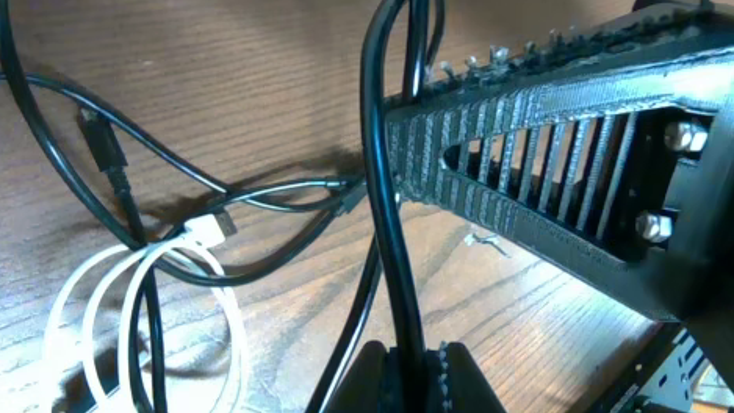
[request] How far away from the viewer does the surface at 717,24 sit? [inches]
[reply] 4in
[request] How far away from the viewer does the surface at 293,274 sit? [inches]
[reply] 11in
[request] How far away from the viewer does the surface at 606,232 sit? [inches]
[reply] 4in
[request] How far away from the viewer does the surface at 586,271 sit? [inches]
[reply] 4in
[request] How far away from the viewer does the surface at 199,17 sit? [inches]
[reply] 10in
